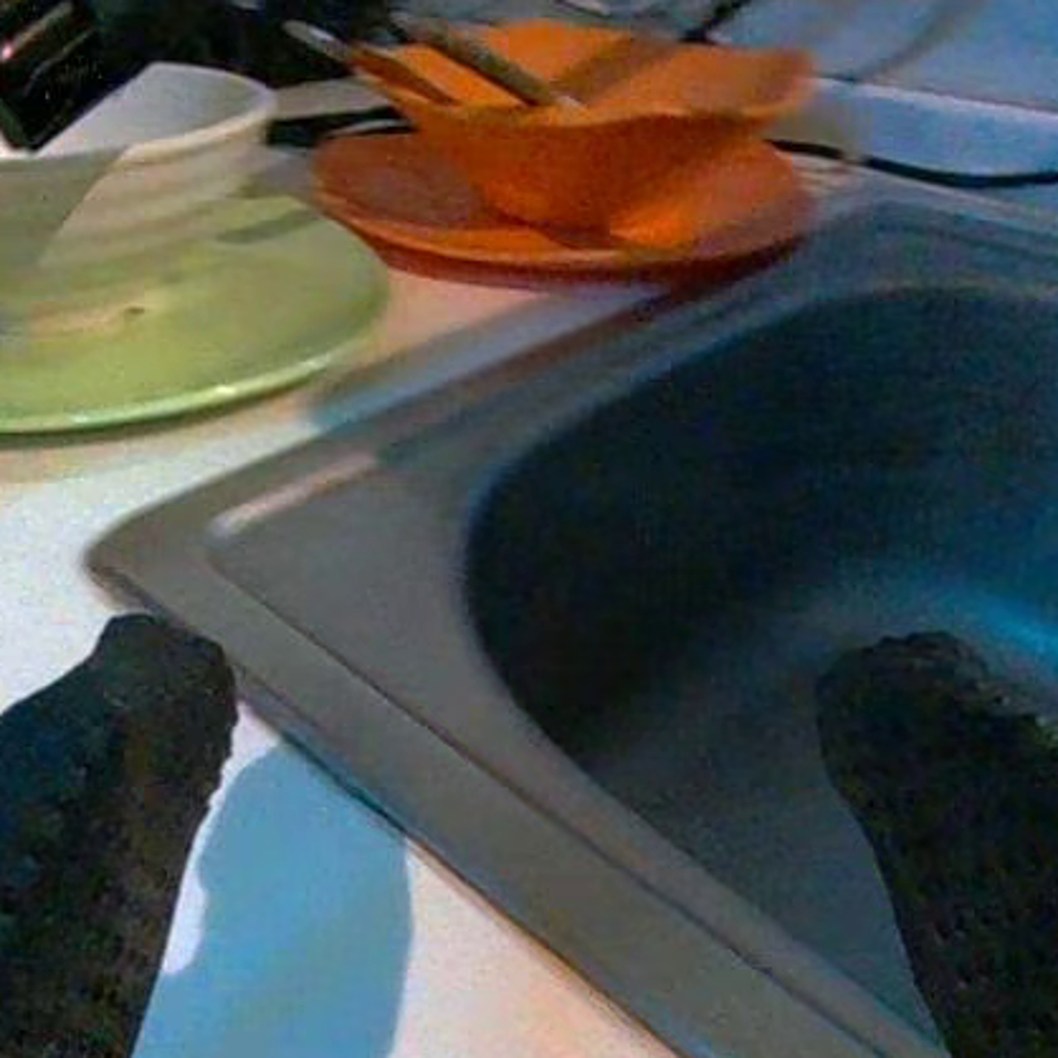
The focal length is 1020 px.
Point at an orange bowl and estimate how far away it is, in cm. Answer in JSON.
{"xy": [532, 155], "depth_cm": 38.8}
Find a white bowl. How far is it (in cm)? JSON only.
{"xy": [49, 241], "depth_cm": 29.2}
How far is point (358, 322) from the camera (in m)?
0.322
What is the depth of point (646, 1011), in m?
0.145
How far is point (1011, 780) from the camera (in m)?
0.075
